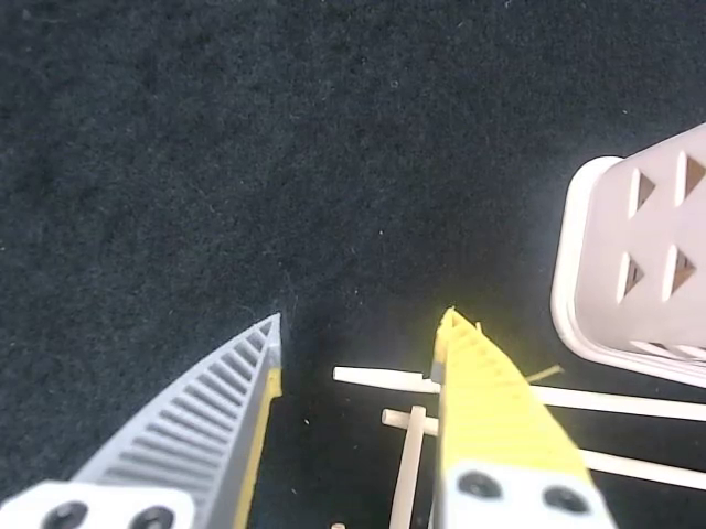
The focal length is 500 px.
| point (691, 497) depth from viewpoint | 0.17 meters |
| point (384, 509) depth from viewpoint | 0.15 meters |
| point (587, 208) depth from viewpoint | 0.17 meters |
| point (371, 371) depth from viewpoint | 0.15 meters |
| point (430, 76) depth from viewpoint | 0.17 meters |
